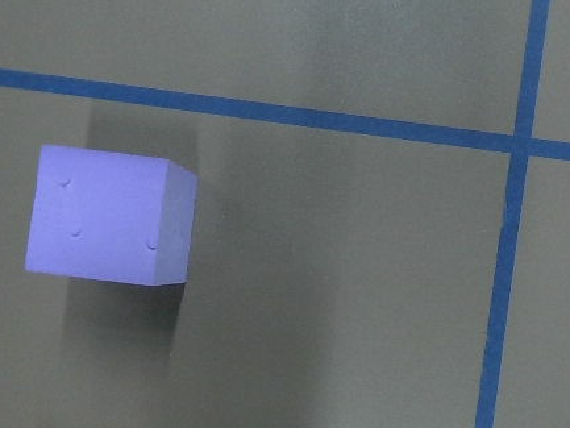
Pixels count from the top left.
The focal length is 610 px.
Q: Tell me if the point at (x=295, y=377) is nearer to the camera than 200 millimeters. Format: JSON
A: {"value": false}
Q: Which of the point at (x=107, y=277) and the point at (x=378, y=419) is at the greater distance from the camera? Format: JSON
A: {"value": "point at (x=378, y=419)"}
Q: What's the range from the camera to the point at (x=566, y=148) in mm? Format: JSON
A: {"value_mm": 332}
